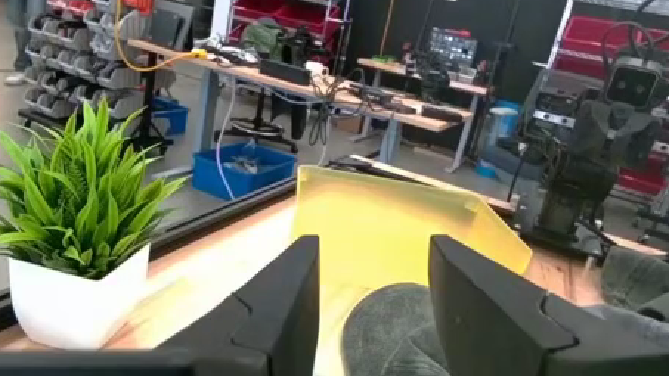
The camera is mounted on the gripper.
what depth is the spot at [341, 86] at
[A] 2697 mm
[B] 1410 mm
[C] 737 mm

A

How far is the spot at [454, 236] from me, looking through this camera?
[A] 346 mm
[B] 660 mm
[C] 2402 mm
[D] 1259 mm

B

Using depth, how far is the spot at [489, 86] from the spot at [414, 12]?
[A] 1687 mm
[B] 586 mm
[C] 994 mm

C

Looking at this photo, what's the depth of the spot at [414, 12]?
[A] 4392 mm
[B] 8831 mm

A

